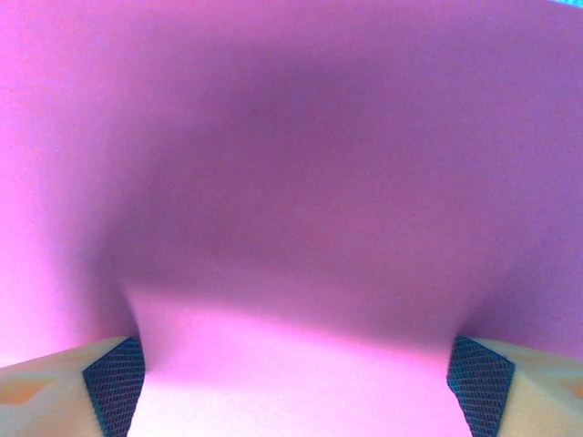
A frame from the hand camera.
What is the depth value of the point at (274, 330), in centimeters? 9.1 centimeters
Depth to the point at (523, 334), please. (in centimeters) 9.0 centimeters
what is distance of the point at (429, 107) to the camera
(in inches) 2.9 inches
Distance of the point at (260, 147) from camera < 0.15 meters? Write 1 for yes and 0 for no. 1
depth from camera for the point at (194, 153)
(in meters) 0.078 meters
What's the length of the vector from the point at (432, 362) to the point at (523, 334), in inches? 0.9 inches
